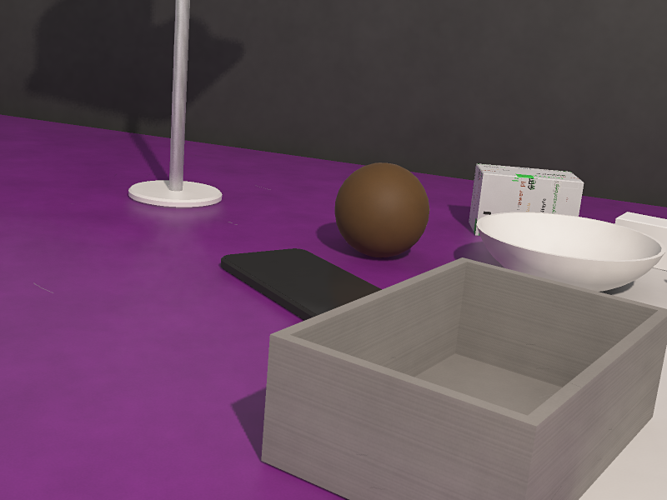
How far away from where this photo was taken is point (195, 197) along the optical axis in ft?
2.683

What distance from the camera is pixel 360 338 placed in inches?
16.60

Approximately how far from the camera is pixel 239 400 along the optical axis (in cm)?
44.3

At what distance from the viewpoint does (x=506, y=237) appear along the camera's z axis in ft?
2.364

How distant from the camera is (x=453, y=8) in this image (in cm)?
104.1

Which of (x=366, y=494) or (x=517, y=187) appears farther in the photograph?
(x=517, y=187)

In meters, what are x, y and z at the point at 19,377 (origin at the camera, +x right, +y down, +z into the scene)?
(-0.154, 0.062, 0.448)

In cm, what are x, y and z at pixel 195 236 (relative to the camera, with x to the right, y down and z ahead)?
(-10.9, -1.1, 72.2)

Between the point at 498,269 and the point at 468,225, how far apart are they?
348 millimetres

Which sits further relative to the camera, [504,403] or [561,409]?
[504,403]

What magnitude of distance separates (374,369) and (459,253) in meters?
0.404

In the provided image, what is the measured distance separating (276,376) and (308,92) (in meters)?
0.783

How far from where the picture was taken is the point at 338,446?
1.184 feet

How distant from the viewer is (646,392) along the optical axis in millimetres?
438

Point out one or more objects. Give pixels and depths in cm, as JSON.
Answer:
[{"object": "bowl", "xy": [569, 243], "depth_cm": 73.1}, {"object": "bin", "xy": [474, 353], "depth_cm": 50.8}]

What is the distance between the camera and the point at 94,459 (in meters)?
0.378

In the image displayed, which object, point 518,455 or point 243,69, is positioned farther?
point 243,69

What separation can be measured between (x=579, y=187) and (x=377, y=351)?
0.409m
